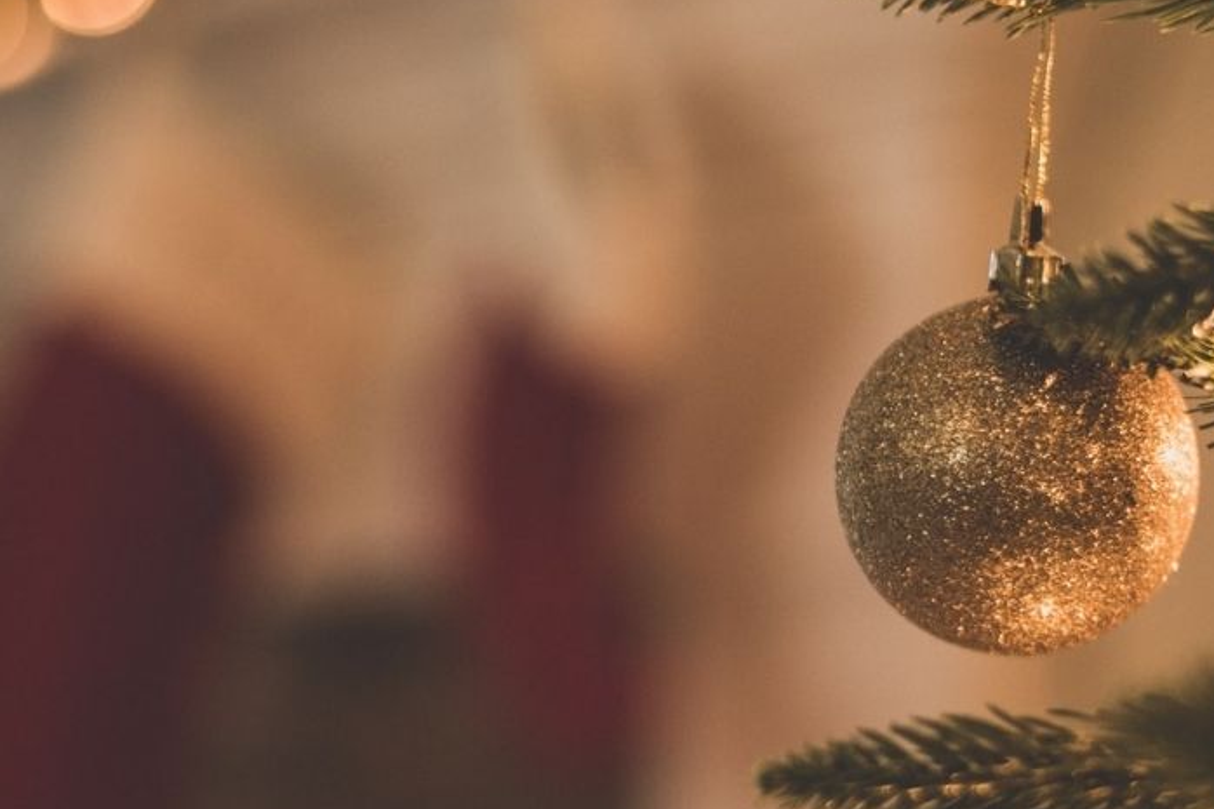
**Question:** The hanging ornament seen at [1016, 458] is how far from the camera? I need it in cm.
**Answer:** 38.8 cm

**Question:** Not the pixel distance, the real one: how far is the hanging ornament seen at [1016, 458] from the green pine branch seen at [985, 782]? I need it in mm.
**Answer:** 48 mm

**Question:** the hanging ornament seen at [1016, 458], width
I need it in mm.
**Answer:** 53 mm

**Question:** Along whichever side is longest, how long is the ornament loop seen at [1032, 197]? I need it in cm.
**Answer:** 4.2 cm

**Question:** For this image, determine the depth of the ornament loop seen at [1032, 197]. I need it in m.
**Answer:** 0.407 m

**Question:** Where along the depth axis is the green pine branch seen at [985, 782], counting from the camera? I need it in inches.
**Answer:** 15.6 in

